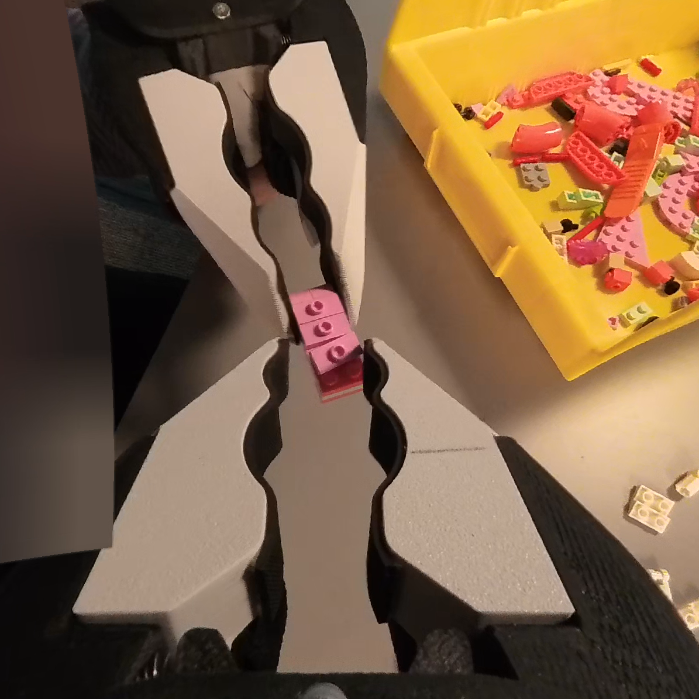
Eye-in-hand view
Operator: Which of the assembly at (325, 330) or the spot at (83, 644) is the shorter distance from the camera?
Robot: The spot at (83, 644)
Operator: Please report the distance between the lens and the spot at (485, 621). (in cm)
Robot: 6.1 cm
Operator: Estimate how far from the lens the spot at (443, 432) is. (in cm)
Robot: 9.6 cm
Operator: which of the spot at (649, 268) and the spot at (554, 458) does the camera see from farther away
Robot: The spot at (649, 268)
Operator: I'm wondering how far the spot at (649, 268) is from the assembly at (325, 330). (in cm)
Robot: 21.4 cm
Operator: How far away from the viewer does the spot at (692, 684) sit in cm?
Robot: 5.5 cm
